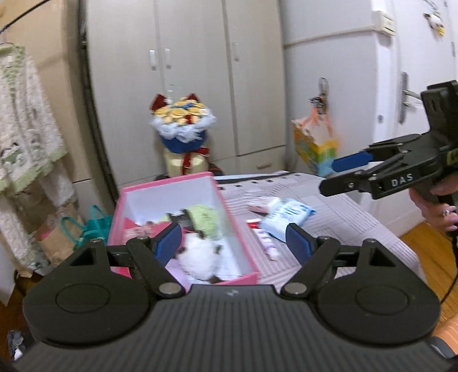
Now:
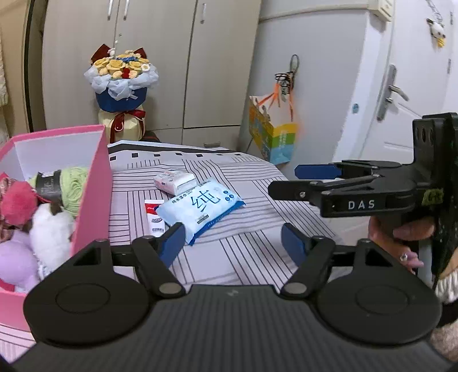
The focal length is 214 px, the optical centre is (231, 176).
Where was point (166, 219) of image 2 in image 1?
[268, 230]
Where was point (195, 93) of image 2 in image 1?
[243, 124]
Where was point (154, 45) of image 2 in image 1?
[200, 87]
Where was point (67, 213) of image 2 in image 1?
[210, 237]
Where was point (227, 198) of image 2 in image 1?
[303, 209]
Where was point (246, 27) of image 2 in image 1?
[274, 56]
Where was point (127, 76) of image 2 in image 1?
[191, 122]
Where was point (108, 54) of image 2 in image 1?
[165, 103]
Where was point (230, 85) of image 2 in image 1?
[271, 112]
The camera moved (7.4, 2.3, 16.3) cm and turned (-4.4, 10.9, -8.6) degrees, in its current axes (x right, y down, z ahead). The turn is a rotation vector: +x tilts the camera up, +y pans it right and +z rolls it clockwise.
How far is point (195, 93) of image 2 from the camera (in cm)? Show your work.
Match in image 1: (243, 124)
Lens distortion: too large to triangulate
Depth by eye ≈ 99.6 cm
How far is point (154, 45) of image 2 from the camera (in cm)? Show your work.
Match in image 1: (200, 87)
Lens distortion: too large to triangulate
Depth by eye ≈ 77.0 cm
